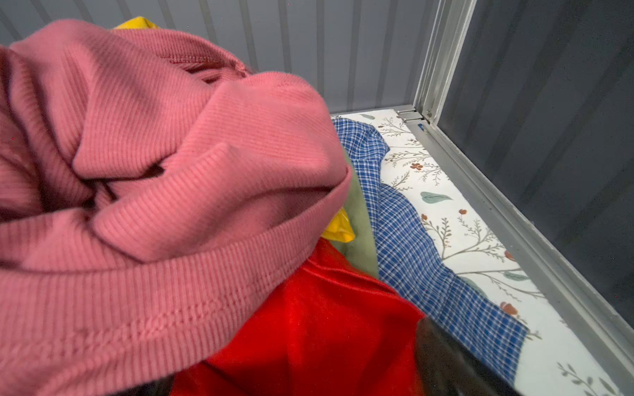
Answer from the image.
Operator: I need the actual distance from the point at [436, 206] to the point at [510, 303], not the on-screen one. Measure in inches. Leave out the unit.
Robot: 4.0
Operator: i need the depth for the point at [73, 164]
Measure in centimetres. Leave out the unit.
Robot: 6.8
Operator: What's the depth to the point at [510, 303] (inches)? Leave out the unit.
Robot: 8.0
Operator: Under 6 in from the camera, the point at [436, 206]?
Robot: no
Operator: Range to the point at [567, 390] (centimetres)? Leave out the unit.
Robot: 16.6
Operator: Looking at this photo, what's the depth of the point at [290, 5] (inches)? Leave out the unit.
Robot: 13.6
